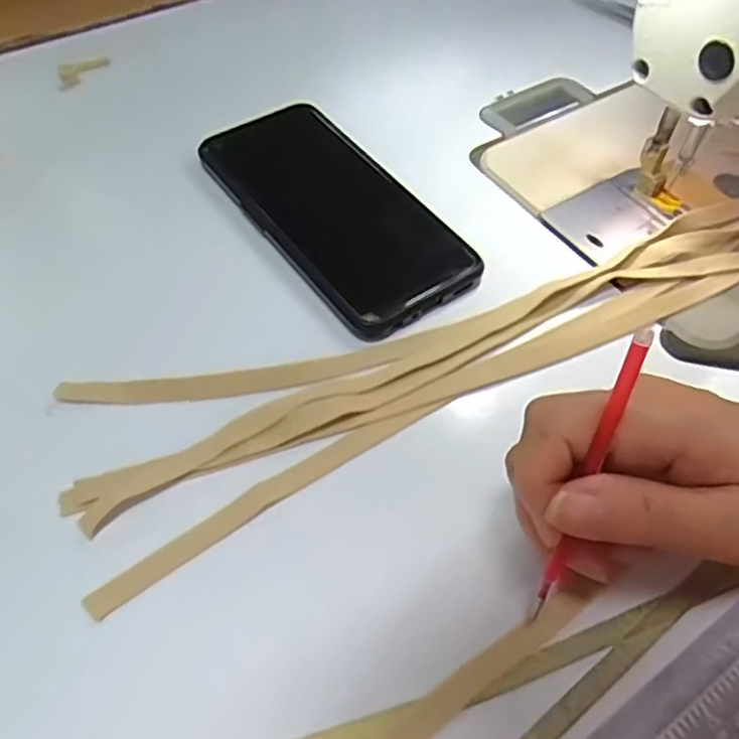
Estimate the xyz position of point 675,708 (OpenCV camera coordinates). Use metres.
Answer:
(0.104, 0.116, 0.232)

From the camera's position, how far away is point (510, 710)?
0.747ft

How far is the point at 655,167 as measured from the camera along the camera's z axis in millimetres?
367

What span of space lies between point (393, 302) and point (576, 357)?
8.9 cm

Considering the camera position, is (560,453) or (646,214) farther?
(646,214)

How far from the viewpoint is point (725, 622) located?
0.246 metres

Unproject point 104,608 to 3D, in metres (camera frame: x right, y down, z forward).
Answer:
(-0.095, 0.085, 0.242)

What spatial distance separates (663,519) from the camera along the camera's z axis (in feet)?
0.664

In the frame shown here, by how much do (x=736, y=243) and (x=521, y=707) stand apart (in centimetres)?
26.3

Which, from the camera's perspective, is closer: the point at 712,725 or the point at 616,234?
the point at 712,725

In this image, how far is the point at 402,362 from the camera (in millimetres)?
307

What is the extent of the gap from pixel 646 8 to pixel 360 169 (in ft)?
0.514

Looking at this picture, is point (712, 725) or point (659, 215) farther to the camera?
point (659, 215)

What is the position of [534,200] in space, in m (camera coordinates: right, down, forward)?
(0.092, -0.094, 0.378)

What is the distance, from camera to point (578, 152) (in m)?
0.405

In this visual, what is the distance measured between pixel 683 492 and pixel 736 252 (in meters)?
0.202

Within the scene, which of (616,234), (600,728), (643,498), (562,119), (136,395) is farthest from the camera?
(562,119)

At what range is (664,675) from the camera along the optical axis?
0.236m

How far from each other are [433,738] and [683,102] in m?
0.286

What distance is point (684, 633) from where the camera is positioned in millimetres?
244

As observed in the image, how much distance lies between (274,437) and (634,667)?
0.158 metres

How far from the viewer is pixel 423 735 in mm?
223

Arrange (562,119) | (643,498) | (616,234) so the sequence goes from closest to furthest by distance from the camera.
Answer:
(643,498) → (616,234) → (562,119)
